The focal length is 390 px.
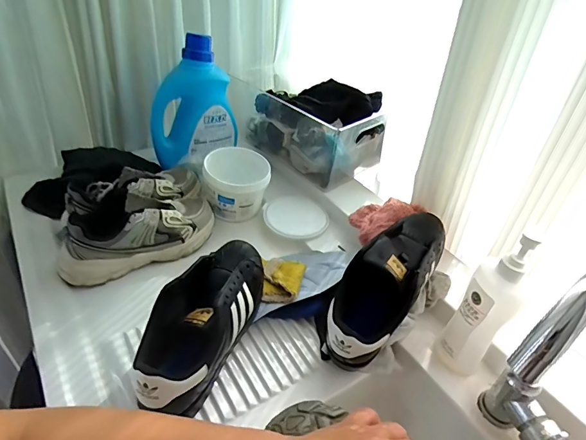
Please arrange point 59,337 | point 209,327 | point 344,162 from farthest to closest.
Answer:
1. point 344,162
2. point 59,337
3. point 209,327

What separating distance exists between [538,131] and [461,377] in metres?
0.337

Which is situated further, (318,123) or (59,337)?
(318,123)

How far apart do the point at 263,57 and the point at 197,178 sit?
394 mm

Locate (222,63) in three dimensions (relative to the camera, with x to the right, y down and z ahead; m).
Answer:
(-0.158, -0.352, 0.888)

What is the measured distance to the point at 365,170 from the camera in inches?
32.56

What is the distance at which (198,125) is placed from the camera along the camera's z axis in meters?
0.760

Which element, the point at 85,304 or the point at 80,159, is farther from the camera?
the point at 80,159

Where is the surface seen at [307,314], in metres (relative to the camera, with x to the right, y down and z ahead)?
(0.022, 0.142, 0.591)

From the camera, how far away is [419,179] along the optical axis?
67.7 cm

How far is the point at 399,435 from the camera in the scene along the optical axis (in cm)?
32.7

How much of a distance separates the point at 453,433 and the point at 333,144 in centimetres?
49.5

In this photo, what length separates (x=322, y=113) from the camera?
2.608 ft

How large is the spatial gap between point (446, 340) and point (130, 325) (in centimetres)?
43.9

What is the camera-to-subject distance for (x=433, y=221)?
601mm

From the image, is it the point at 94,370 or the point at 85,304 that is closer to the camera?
the point at 94,370

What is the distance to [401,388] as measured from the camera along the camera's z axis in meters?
0.573

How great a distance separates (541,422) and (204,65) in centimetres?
75.1

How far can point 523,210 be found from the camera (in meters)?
0.533

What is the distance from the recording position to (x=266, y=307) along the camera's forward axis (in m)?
0.572

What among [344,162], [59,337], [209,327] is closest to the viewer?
[209,327]

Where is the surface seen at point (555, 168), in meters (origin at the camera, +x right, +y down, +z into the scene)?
(0.318, -0.062, 0.479)

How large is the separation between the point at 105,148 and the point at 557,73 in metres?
0.797
